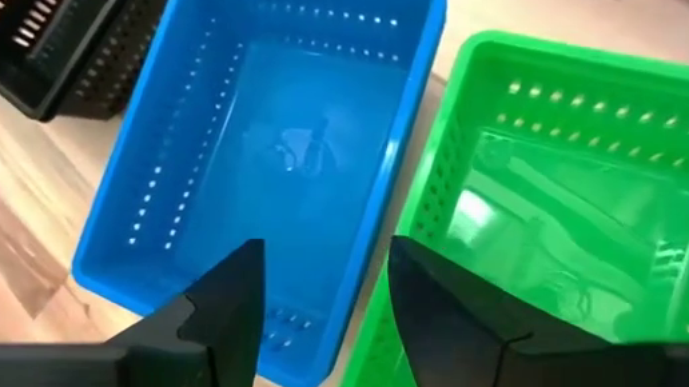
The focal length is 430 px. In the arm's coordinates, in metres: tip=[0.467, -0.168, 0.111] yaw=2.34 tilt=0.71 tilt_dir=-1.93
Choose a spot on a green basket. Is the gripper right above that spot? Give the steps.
Green basket: at (558, 199)
Where the gripper would land: (362, 269)
Offset right in the picture ≈ 0.076 m
Offset up in the picture ≈ 0.032 m
Picture right, in the arm's axes = (cos(yaw), sin(yaw)) = (cos(2.34), sin(2.34)) = (-0.696, 0.718)
Picture up, in the arm's axes = (-sin(yaw), cos(yaw)) = (-0.718, -0.696)
Move = offset right · picture right + offset up · picture up = 0.076 · (-0.696, 0.718) + 0.032 · (-0.718, -0.696) = (-0.076, 0.032) m
New position = tip + move = (0.467, -0.168) + (-0.076, 0.032) = (0.391, -0.136) m
Length of the move = √((-0.076)² + 0.032²) = 0.082 m
Lined up (within 0.02 m)? 0.082 ≥ 0.02, so no
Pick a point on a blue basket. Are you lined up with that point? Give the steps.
Blue basket: at (262, 142)
Where the gripper would land: (362, 269)
Offset right in the picture ≈ -0.062 m
Offset up in the picture ≈ 0.074 m
Picture right, in the arm's axes = (cos(yaw), sin(yaw)) = (cos(2.34), sin(2.34)) = (-0.696, 0.718)
Picture up, in the arm's axes = (-sin(yaw), cos(yaw)) = (-0.718, -0.696)
Move = offset right · picture right + offset up · picture up = -0.062 · (-0.696, 0.718) + 0.074 · (-0.718, -0.696) = (-0.010, -0.096) m
New position = tip + move = (0.467, -0.168) + (-0.010, -0.096) = (0.457, -0.264) m
Length of the move = √((-0.010)² + (-0.096)²) = 0.097 m
Lined up (within 0.02 m)? 0.097 ≥ 0.02, so no
